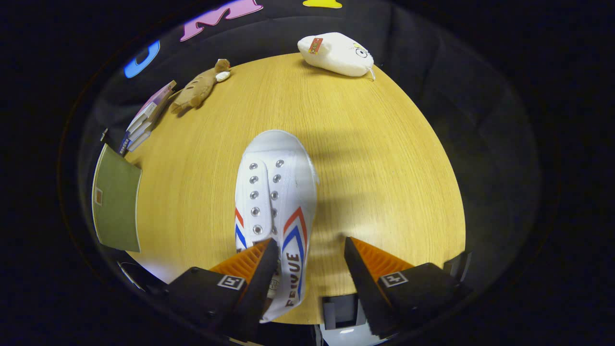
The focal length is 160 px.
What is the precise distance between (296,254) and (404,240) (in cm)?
12.3

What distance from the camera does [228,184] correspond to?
19.5 cm

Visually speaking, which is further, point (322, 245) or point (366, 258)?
point (322, 245)

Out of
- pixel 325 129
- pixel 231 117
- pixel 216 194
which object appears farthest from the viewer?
pixel 231 117

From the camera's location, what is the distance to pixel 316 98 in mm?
251

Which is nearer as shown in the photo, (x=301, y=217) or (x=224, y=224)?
(x=301, y=217)

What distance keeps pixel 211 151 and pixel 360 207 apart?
24.8cm

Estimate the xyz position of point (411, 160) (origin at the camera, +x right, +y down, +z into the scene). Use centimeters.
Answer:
(13.7, -2.9, 18.6)

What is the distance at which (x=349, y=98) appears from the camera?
9.68 inches

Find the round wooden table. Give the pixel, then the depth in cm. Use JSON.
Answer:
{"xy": [384, 168], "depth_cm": 18.5}

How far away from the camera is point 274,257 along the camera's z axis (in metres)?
0.116

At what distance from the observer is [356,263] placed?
0.101 metres

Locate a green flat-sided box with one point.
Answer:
(115,199)

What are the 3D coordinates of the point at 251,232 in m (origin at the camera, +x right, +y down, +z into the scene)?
(-0.054, 0.054, 0.126)

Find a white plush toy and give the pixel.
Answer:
[338,53]

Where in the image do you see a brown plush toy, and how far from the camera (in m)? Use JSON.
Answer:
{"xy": [199, 86], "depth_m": 0.265}

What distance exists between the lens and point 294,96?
0.852 ft

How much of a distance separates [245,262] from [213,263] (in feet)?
0.386

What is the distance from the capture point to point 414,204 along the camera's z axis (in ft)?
0.532

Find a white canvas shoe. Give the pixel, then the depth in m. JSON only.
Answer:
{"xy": [276, 192], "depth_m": 0.141}

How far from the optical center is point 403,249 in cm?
14.2

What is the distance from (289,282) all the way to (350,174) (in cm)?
15.0
